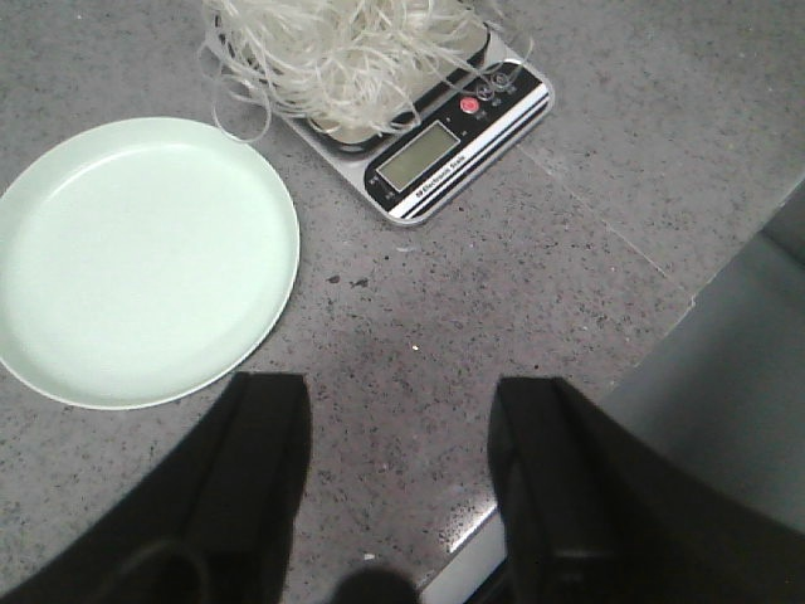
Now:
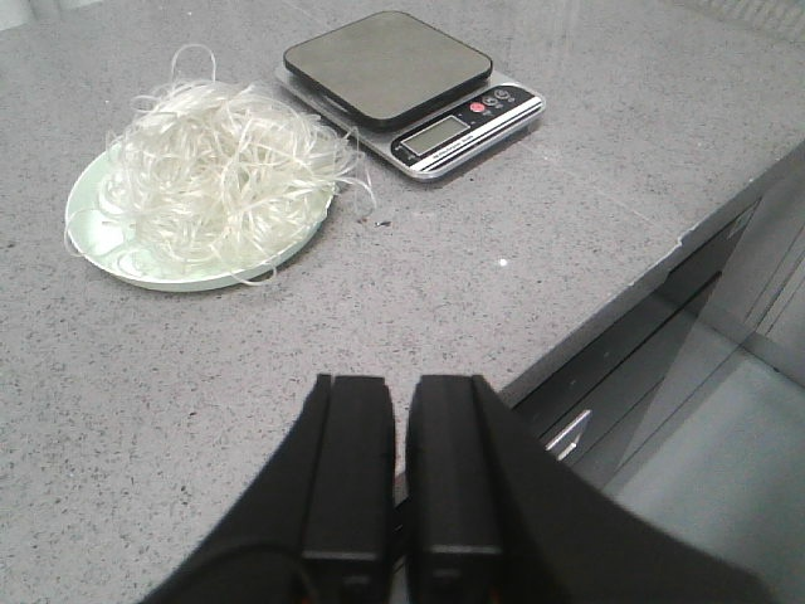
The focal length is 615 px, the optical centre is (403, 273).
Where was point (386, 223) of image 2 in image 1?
[363, 282]
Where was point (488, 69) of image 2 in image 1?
[486, 42]
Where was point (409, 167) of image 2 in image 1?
[387, 213]
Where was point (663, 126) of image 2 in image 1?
[691, 115]
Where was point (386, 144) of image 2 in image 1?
[359, 173]
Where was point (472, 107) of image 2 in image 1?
[463, 105]
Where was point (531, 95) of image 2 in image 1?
[536, 80]
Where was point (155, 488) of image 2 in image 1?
out of view
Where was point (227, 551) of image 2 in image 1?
on the gripper
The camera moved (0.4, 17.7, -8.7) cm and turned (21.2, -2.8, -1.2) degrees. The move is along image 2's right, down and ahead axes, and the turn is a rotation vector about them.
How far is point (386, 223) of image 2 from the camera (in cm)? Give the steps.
In image 1: (363, 282)
Lens distortion: small
With the camera's turn undone = (363, 282) rotated by (-21.2, 2.8, 1.2) degrees = (389, 521)
Parallax in y = 521 - 223 = 298 px
Pixels from centre = 521 - 273 = 248 px
Depth = (focal length * move down - pixels from centre * move ahead) / parallax = (615 * 17.7 - 248 * (-8.7)) / 298 = (10885.5 - (-2157.6)) / 298 = 13043.1 / 298 = 43.8 cm
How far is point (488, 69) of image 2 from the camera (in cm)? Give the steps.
In image 1: (486, 42)
Lens distortion: small
With the camera's turn undone = (486, 42) rotated by (-21.2, 2.8, 1.2) degrees = (513, 281)
Parallax in y = 281 - 69 = 212 px
Pixels from centre = 281 - 273 = 8 px
Depth = (focal length * move down - pixels from centre * move ahead) / parallax = (615 * 17.7 - 8 * (-8.7)) / 212 = (10885.5 - (-69.6)) / 212 = 10955.1 / 212 = 51.7 cm
